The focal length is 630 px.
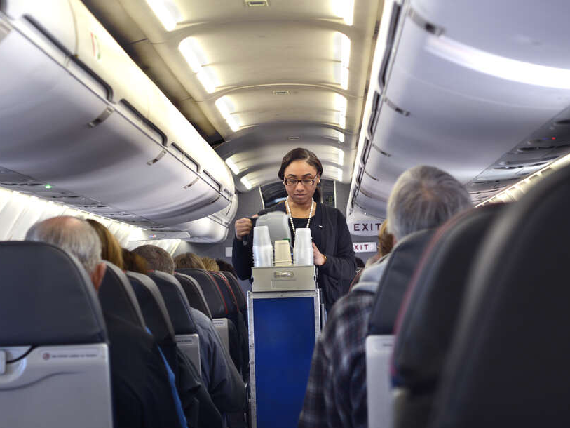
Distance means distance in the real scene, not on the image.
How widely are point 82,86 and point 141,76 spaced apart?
5.72 feet

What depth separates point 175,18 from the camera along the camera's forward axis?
22.6 ft

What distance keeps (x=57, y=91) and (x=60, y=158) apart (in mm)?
1770

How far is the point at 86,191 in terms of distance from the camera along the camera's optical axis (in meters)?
8.04

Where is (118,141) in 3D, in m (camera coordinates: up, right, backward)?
(0.72, -1.65, -6.21)

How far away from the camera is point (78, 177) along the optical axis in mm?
7078

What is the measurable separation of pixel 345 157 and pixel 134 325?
44.9 feet

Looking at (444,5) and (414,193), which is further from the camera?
(444,5)

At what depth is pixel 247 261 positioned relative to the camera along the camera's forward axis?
4102 millimetres

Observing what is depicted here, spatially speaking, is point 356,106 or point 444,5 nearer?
point 444,5

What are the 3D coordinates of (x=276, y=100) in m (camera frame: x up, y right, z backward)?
(1.98, -0.15, -10.96)

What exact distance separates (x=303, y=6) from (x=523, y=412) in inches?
255

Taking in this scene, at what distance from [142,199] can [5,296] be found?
785cm

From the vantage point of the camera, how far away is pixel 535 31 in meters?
3.61

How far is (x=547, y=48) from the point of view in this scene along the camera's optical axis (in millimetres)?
3853

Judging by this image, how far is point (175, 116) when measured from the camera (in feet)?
26.0

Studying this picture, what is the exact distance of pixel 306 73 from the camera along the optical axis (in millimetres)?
9359

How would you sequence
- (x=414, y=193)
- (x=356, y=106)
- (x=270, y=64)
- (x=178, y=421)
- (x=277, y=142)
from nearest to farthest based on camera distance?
(x=414, y=193)
(x=178, y=421)
(x=270, y=64)
(x=356, y=106)
(x=277, y=142)

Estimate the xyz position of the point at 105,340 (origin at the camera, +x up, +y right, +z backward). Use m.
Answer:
(-0.37, -0.53, -1.84)

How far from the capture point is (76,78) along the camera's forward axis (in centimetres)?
451

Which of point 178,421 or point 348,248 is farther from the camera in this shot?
point 348,248

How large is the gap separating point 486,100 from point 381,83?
105 centimetres

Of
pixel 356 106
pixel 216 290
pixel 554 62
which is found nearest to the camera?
pixel 554 62
